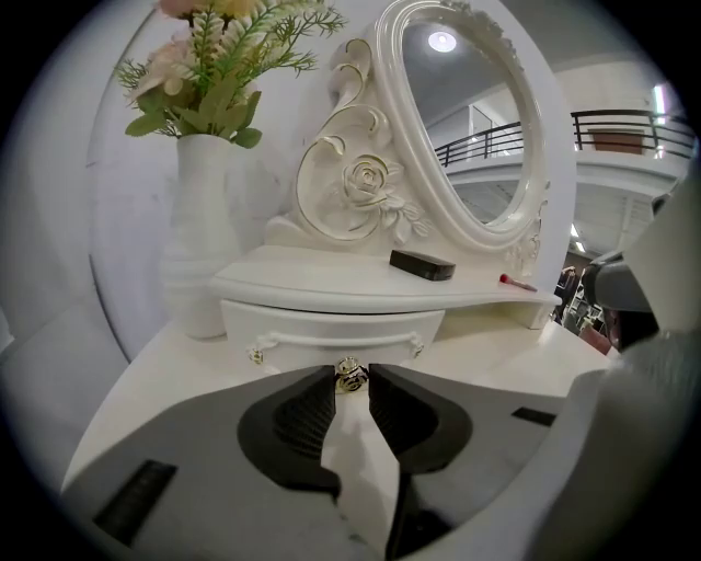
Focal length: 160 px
### Compute the norm of the vector from the small white drawer @ (328, 333) to pixel (246, 180). Roughly is fine.
0.19 meters

### distance camera pixel (478, 276)
Roughly is fine.
0.24 meters

### I need to know which of the small white drawer @ (328, 333) and pixel (246, 180) is farther from the camera.
pixel (246, 180)

### Depth check: which is nearer the camera, pixel (321, 273) or pixel (288, 304)?
pixel (288, 304)

### what depth is pixel (431, 172) at
Roughly is fine.
0.20 meters

### Now determine: pixel (326, 182) or pixel (417, 230), which is farther from the camera?
pixel (417, 230)

